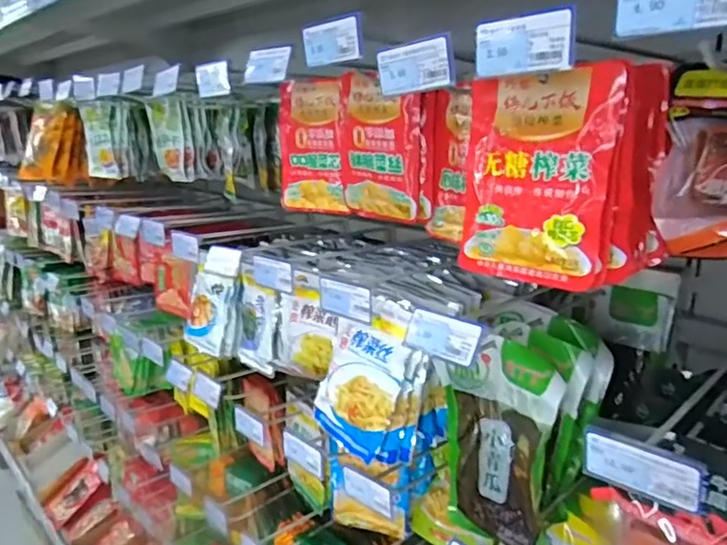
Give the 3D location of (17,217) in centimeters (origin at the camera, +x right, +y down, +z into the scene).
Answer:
(-122.4, -19.5, 196.6)

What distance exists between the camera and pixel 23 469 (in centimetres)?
222.9

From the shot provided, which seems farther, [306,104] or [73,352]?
[73,352]

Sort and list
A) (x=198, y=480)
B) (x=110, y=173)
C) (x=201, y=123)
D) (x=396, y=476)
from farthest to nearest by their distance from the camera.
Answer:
(x=198, y=480) > (x=110, y=173) > (x=201, y=123) > (x=396, y=476)

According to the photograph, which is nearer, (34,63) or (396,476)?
(396,476)

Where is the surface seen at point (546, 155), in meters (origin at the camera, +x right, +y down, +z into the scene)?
(0.141, -0.090, 0.443)

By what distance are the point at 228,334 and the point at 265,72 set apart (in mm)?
447

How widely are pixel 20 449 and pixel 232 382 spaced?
71.91 inches

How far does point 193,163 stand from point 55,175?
55.2cm

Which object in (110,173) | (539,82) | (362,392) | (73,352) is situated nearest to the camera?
(539,82)

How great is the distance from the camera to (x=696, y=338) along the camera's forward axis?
27.87 inches

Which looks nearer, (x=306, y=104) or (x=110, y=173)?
(x=306, y=104)

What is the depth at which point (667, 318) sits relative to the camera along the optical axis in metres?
0.711

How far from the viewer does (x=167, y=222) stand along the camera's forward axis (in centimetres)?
124.3

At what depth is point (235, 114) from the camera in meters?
1.070

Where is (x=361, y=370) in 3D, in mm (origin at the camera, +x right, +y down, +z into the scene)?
(-3, 114, 657)

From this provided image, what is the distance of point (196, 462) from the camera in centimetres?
133.5

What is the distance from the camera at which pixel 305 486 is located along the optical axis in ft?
3.183

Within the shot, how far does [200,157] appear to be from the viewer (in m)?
1.061

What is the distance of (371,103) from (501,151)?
0.189 m

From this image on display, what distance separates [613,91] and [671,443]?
0.299 m

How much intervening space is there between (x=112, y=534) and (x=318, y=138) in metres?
1.659

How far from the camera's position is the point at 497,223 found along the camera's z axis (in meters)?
0.478
